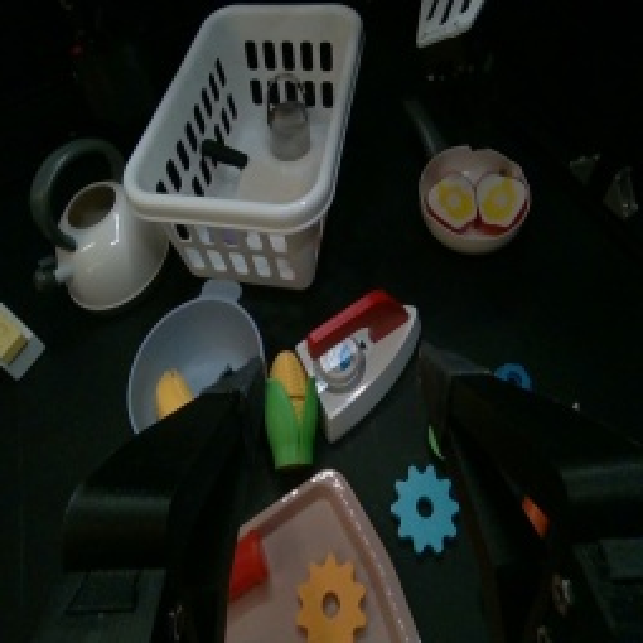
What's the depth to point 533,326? The depth of point 533,326 is 15.9 inches.
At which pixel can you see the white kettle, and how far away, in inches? 99,240, 17.1 inches
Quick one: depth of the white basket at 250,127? Looking through the camera, the white basket at 250,127 is about 23.8 inches away.
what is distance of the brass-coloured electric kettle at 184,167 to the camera There isn't a brass-coloured electric kettle in this view.
